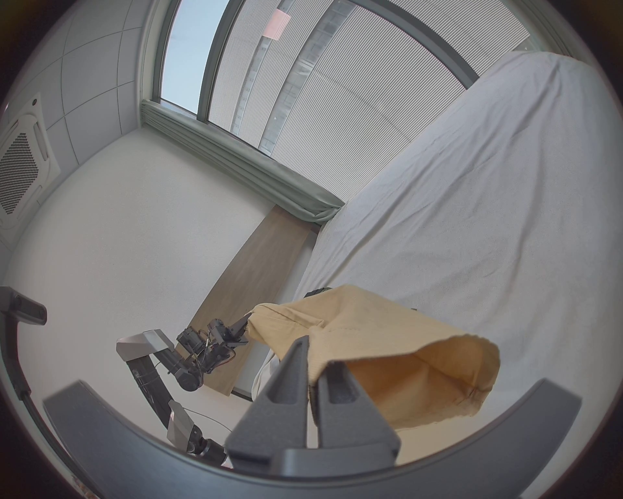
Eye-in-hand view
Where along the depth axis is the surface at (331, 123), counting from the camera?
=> The surface at (331, 123) lies at roughly 40 in from the camera.
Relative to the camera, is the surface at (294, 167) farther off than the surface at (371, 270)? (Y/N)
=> Y.
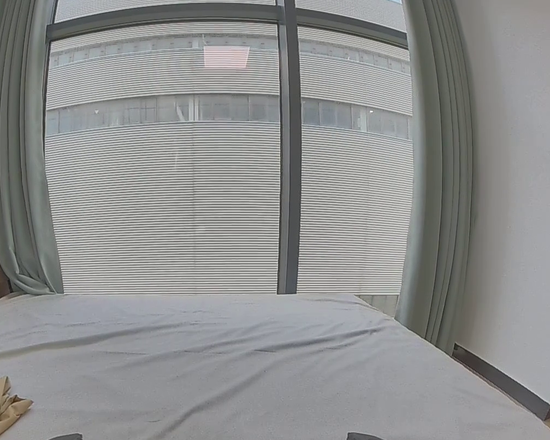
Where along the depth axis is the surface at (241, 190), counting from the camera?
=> The surface at (241, 190) lies at roughly 63 in from the camera.
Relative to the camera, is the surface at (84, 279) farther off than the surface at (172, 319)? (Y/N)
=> Y.
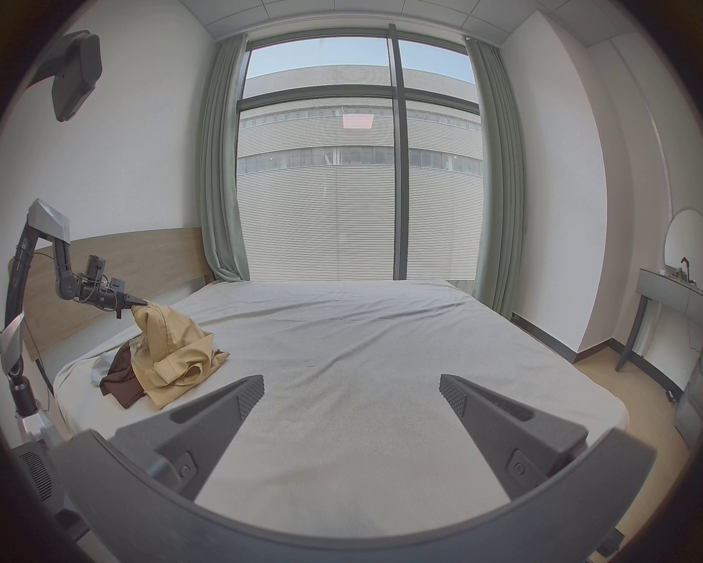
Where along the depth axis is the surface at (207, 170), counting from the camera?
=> The surface at (207, 170) lies at roughly 45 in from the camera.
